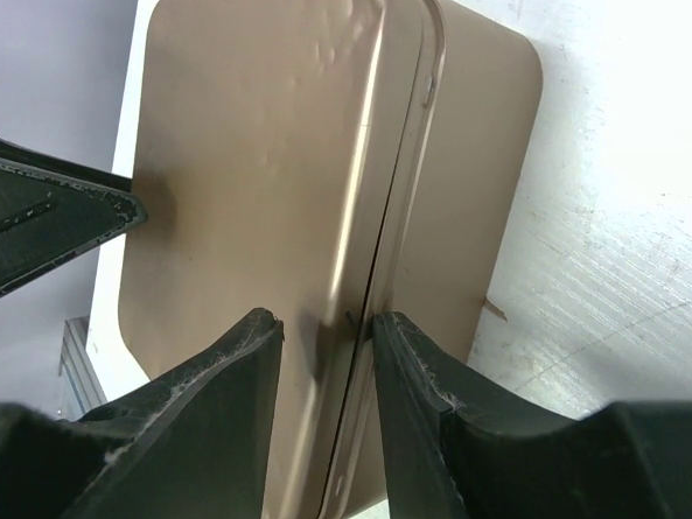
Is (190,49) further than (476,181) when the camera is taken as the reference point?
Yes

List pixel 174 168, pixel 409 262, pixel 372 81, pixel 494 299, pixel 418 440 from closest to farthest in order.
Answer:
1. pixel 418 440
2. pixel 372 81
3. pixel 409 262
4. pixel 494 299
5. pixel 174 168

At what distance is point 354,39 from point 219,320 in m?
0.109

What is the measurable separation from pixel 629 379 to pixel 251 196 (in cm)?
13.0

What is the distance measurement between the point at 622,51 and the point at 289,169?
10.3 centimetres

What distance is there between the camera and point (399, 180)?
5.39 inches

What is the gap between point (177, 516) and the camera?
0.061m

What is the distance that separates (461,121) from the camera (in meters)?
0.144

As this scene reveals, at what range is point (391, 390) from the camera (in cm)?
11.1

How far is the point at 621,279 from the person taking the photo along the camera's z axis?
15.1 centimetres

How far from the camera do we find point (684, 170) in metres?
0.138

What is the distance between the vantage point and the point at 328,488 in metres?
0.156

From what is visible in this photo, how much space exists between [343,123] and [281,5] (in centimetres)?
4.9

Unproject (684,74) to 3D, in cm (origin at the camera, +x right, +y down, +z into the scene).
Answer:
(9.1, -5.0, 13.7)

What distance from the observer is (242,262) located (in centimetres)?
17.4

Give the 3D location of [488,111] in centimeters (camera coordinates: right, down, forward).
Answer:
(4.2, -4.4, 15.1)

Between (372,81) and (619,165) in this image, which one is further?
(619,165)

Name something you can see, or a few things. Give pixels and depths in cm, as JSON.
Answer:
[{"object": "tin", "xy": [264, 155], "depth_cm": 16.1}]
